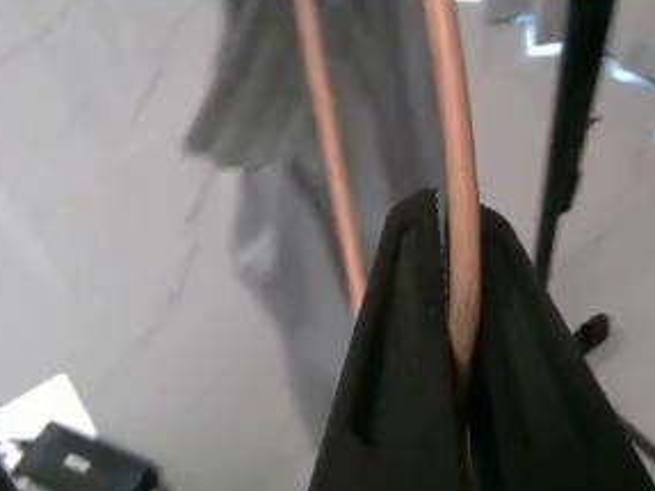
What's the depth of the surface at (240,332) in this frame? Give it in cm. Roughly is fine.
It's roughly 133 centimeters from the lens.
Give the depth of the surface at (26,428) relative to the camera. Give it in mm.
It's about 1259 millimeters away.
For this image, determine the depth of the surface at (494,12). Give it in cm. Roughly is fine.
Roughly 180 centimeters from the viewpoint.
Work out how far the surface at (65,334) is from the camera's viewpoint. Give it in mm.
It's about 1371 millimeters away.
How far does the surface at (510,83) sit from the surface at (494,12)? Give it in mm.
About 244 millimeters apart.
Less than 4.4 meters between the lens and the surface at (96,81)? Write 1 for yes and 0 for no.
1
